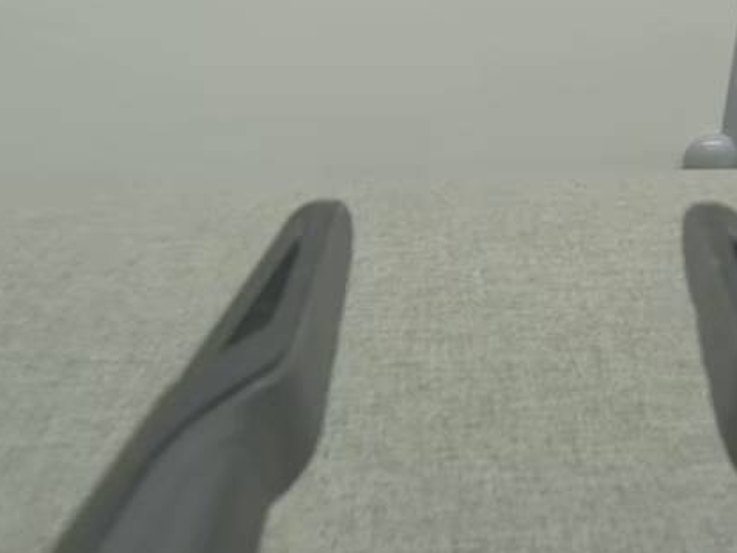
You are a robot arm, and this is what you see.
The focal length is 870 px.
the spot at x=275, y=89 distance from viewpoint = 58.9 centimeters
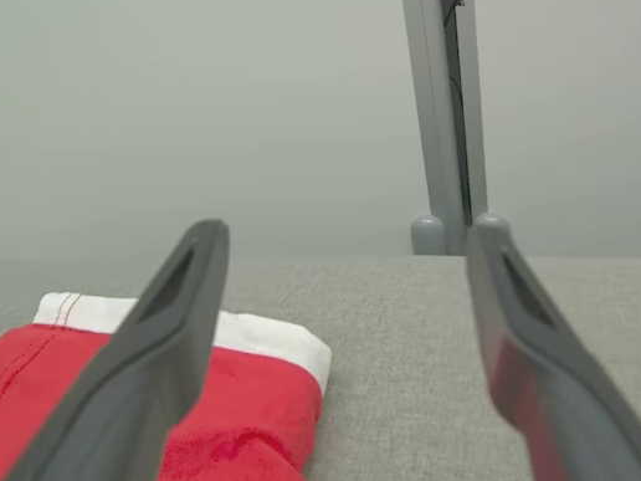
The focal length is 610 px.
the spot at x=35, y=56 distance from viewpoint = 73.3 centimeters
